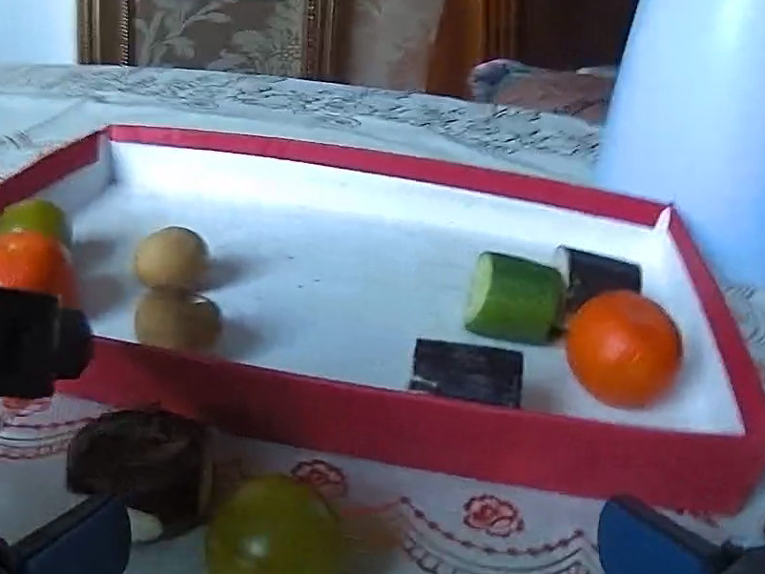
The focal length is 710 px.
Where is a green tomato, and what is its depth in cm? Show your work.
Position in the image: (271, 542)
Edges: (205, 542), (343, 542)
Span in pixels = 343 − 205 = 138 px
Real span ≈ 3.2 cm
Depth = focal length × real span ÷ span in pixels = 710 × 3.2 ÷ 138 = 16.5 cm
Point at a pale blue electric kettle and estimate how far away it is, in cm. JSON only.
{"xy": [732, 103], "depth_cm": 32.4}
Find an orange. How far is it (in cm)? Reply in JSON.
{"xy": [621, 336], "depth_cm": 23.0}
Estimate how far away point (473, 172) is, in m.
0.35
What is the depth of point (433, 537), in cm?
19.0
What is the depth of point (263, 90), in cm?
61.0
